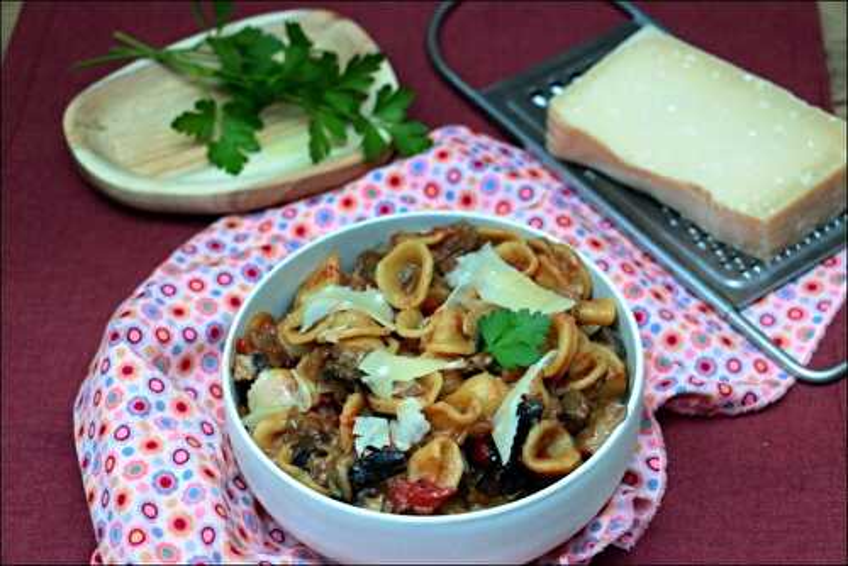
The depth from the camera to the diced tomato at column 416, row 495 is sixty-eight centimetres.
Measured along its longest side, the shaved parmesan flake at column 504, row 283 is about five centimetres.
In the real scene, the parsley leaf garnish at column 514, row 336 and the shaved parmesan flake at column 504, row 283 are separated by three centimetres, point to point.
